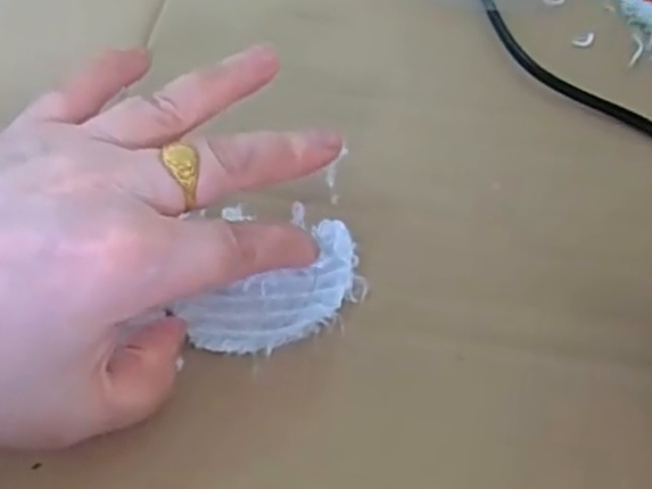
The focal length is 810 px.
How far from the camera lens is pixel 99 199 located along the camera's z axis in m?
0.221

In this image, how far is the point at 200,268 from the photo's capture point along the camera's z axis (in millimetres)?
232

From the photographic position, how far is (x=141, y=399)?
238 millimetres

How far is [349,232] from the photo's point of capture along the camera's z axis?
28.4 centimetres

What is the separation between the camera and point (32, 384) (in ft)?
0.696

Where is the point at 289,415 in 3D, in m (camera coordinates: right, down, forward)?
(-0.011, 0.053, 0.251)

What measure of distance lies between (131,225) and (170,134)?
0.140ft

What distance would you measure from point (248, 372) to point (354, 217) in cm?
6.8

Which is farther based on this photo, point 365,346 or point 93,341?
point 365,346

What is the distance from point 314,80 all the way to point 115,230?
13.9cm

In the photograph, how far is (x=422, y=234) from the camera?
0.287 metres

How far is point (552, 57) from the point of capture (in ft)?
1.079

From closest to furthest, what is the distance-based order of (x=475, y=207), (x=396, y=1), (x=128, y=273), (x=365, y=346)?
(x=128, y=273) < (x=365, y=346) < (x=475, y=207) < (x=396, y=1)

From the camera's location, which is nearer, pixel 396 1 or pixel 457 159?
pixel 457 159

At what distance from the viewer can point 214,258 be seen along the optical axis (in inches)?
9.24

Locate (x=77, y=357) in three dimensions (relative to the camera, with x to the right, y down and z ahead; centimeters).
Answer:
(-6.6, 3.0, 21.7)

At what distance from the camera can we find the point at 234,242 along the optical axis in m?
0.242

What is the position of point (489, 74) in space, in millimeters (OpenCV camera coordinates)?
(67, -70, 328)

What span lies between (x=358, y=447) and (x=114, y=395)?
0.074m

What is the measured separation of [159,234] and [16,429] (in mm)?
63

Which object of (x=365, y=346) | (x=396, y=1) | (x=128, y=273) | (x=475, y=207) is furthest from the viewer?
(x=396, y=1)

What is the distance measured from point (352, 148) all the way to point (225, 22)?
9.1 centimetres

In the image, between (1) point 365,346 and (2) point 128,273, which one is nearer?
(2) point 128,273
